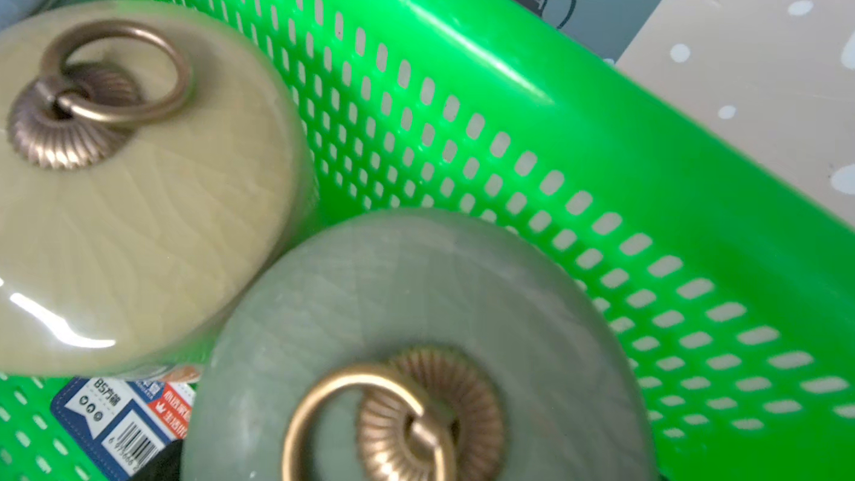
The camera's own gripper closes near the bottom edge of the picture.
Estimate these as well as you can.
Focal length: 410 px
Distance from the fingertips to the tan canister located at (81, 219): eight centimetres.
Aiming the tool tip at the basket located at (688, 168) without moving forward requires six centimetres right and six centimetres up.
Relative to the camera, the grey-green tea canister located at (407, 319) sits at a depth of seven centimetres.
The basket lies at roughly eight centimetres from the camera.
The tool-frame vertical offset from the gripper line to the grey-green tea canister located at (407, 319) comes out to five centimetres up.
